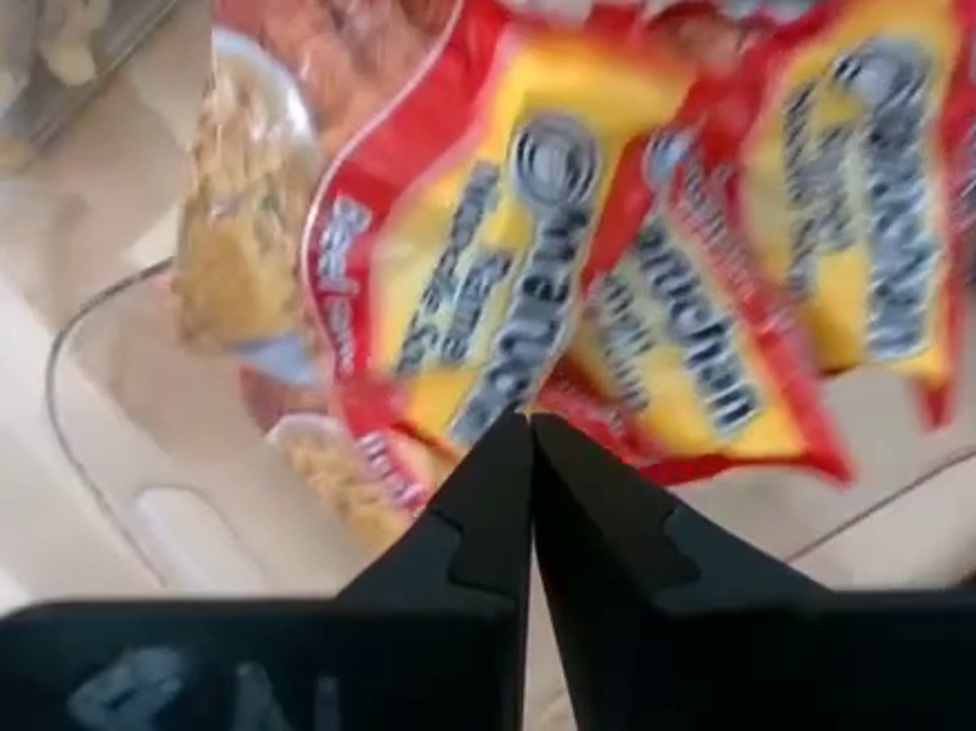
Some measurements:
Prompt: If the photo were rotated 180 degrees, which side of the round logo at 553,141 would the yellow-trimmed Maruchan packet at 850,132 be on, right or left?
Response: left

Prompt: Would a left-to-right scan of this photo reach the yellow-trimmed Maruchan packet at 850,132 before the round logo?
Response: no

